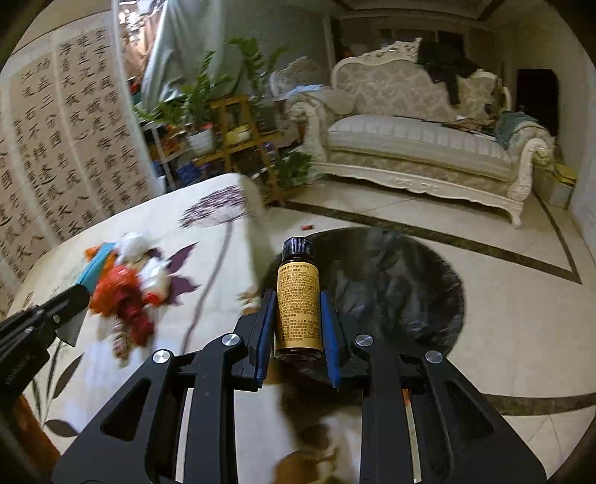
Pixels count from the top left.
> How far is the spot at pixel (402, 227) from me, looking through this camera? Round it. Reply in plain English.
The z-distance from the camera to the spot at pixel (402, 227) is 48 in.
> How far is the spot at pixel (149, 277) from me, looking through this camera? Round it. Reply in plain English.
The z-distance from the camera to the spot at pixel (149, 277) is 8 in.
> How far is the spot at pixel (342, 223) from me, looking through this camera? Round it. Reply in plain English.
The z-distance from the camera to the spot at pixel (342, 223) is 52 in.
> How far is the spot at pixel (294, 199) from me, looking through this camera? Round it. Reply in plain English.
The z-distance from the camera to the spot at pixel (294, 199) is 63 in.
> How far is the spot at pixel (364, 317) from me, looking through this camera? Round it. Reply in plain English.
The z-distance from the camera to the spot at pixel (364, 317) is 13 in.
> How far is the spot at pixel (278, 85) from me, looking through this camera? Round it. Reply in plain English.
The z-distance from the camera to the spot at pixel (278, 85) is 100 in.
